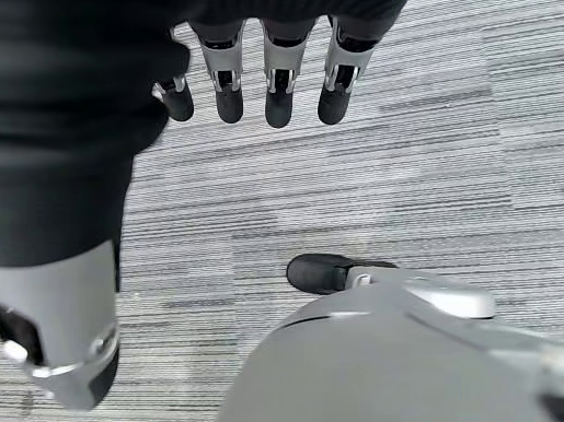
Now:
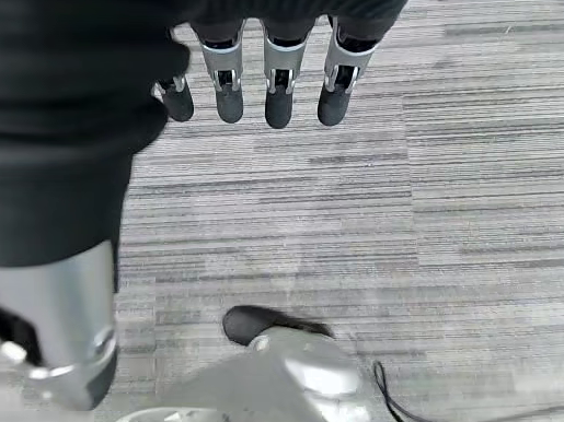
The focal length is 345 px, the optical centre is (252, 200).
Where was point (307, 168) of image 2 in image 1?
[378, 117]
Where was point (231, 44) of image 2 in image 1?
on the gripper
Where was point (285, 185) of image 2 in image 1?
[355, 135]
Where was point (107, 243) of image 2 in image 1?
on the gripper
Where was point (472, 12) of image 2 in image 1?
out of view
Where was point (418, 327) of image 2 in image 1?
[516, 275]
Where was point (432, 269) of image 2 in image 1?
[529, 212]
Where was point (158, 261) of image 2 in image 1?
[232, 220]
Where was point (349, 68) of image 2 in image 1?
on the gripper
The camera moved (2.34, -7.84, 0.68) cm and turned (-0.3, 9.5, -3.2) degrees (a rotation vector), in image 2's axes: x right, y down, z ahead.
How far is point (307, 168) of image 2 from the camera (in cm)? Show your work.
Match in image 1: (378, 117)
Lens distortion: small
With the camera's turn undone = (378, 117) rotated by (0.3, -9.5, 3.2) degrees = (321, 124)
Parallax in y = 124 - 168 = -44 px
Pixels from centre = 124 - 200 = -76 px
Depth = (focal length · move down - pixels from centre · move ahead) / parallax = (345 · (-7.84) - (-76) · 0.68) / (-44) = (-2704.8 - (-51.68)) / (-44) = -2653.12 / (-44) = 60.3 cm
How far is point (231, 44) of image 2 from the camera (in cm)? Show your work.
Match in image 1: it moves with the camera, so can't triangulate
Depth ≈ 13.8 cm
